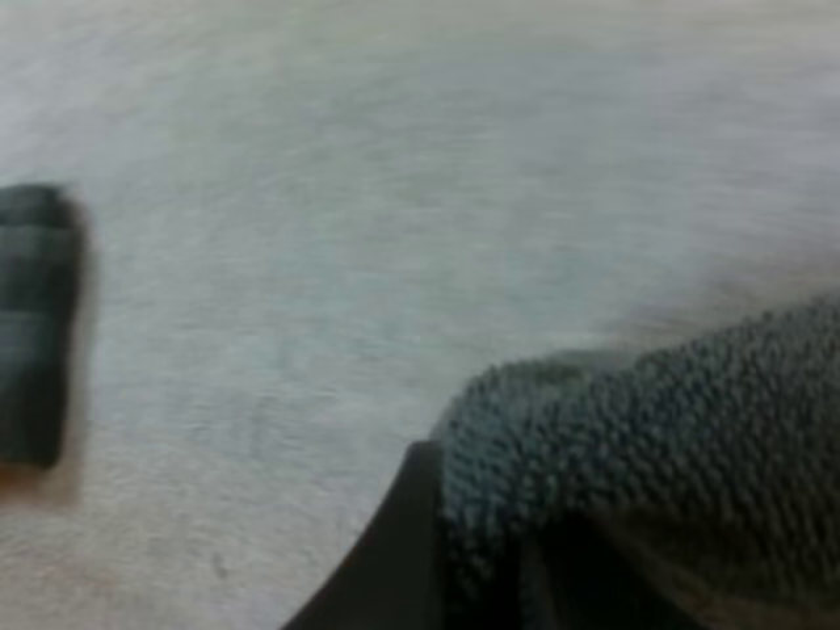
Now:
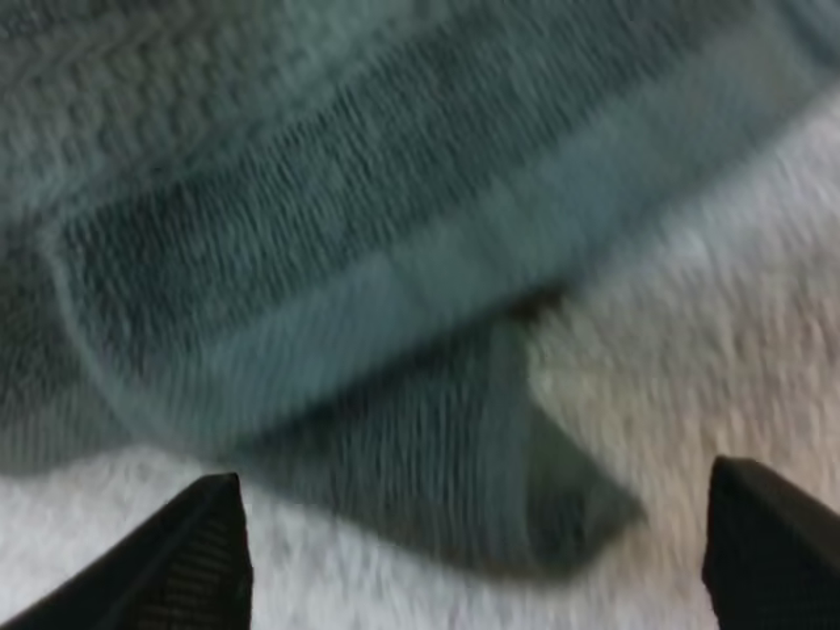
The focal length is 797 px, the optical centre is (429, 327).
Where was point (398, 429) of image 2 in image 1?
out of view
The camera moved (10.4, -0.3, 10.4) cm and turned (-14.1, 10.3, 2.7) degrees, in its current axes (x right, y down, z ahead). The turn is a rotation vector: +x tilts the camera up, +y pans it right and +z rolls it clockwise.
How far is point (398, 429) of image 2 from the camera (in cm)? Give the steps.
In image 1: out of view, so can't triangulate
Depth ≈ 13.9 cm
